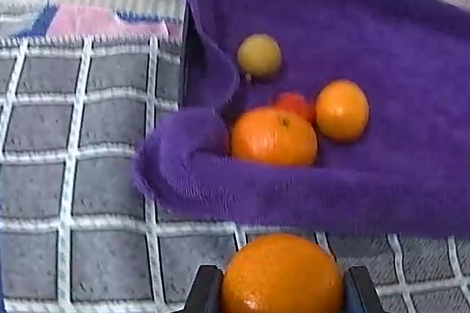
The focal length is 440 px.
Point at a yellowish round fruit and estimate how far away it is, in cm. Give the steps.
Pixel: (259, 53)
Opposite edges: (237, 56), (281, 56)
Apparent span = 281 - 237 = 44 px
Physical span ≈ 2.6 cm
Distance from the camera = focal length · physical span / apparent span = 440 · 2.6 / 44 = 26.0 cm
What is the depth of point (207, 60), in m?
0.240
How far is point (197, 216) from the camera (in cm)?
19.9
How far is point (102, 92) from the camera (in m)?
0.221
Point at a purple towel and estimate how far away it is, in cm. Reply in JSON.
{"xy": [437, 70], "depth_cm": 33.4}
